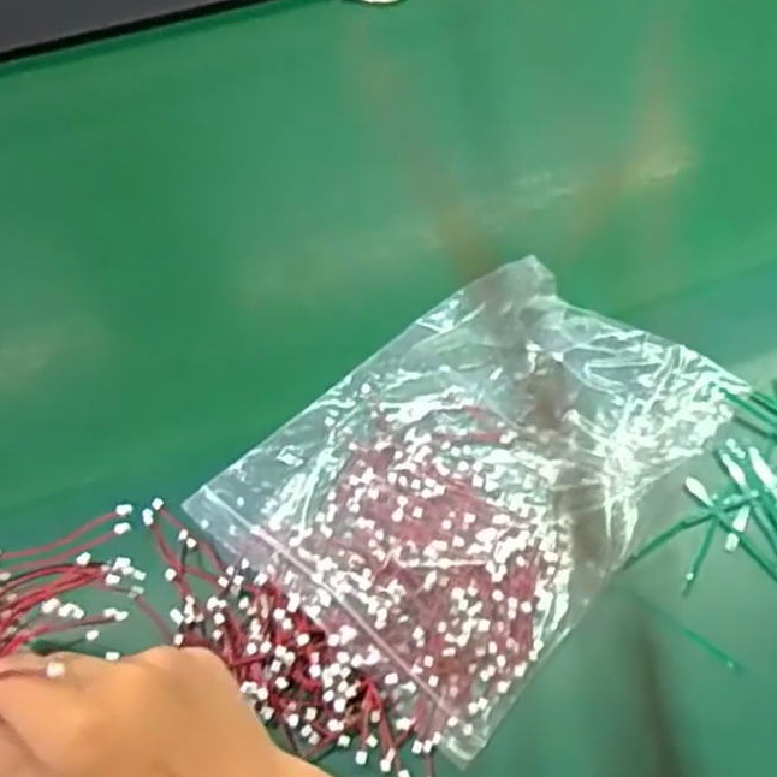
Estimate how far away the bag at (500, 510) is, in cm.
45.3
